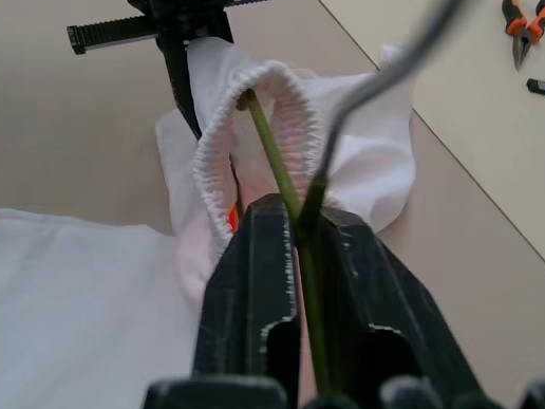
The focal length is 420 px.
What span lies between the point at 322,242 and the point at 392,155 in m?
0.26

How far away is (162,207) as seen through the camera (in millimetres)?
300

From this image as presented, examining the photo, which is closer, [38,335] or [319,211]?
[319,211]

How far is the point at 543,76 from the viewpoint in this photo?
1.320 feet

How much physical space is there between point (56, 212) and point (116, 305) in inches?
3.26

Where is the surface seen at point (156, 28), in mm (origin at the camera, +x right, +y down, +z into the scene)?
(-60, -92, 211)

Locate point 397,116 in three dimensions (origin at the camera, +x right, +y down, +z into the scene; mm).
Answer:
(102, -71, 336)

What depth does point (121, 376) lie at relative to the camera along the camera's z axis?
236 mm

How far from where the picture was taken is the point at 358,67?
0.38 metres

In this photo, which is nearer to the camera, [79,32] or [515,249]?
[79,32]

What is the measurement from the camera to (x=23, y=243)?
27.2 centimetres

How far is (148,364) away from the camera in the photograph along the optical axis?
0.24 metres

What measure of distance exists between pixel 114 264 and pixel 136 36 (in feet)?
0.47

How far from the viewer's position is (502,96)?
38.1cm

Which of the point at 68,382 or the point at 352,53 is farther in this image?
the point at 352,53

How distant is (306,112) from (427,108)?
0.28 metres

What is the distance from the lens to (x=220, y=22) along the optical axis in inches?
8.52

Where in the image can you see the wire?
(274,154)
